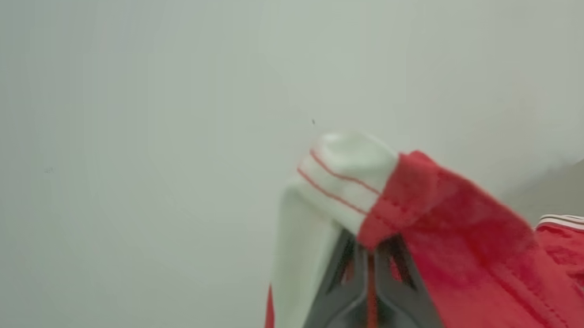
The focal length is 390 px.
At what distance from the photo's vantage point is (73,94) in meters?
0.488

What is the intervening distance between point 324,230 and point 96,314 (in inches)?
20.60

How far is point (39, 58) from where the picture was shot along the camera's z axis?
1.539 feet

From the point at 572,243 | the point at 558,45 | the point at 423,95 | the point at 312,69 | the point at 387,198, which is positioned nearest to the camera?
the point at 387,198

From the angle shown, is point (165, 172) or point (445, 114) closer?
point (165, 172)

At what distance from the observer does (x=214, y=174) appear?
1.911ft

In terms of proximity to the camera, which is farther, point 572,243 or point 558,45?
point 558,45

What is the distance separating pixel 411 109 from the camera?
30.63 inches

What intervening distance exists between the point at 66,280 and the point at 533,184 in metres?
1.204

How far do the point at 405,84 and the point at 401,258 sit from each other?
724 mm

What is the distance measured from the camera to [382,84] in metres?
0.728

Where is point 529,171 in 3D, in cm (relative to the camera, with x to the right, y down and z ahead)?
(72.5, 1.9, 108.6)

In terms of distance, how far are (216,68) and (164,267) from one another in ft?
0.935

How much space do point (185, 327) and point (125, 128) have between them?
0.970 ft

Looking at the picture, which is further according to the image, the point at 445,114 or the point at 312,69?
the point at 445,114

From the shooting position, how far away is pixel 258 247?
0.631 metres

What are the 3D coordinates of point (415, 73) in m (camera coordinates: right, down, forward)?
(0.250, -0.185, 0.772)

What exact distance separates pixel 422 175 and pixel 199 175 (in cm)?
50.6

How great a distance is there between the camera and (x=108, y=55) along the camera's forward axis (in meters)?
0.501

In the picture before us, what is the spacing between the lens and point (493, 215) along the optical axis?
10.2cm

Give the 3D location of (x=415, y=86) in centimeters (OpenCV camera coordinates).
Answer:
(25.2, -16.0, 77.7)

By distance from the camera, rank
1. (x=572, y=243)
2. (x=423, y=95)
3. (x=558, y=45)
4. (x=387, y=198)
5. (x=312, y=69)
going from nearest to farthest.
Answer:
(x=387, y=198)
(x=572, y=243)
(x=312, y=69)
(x=423, y=95)
(x=558, y=45)

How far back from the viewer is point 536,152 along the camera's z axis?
109.1 cm
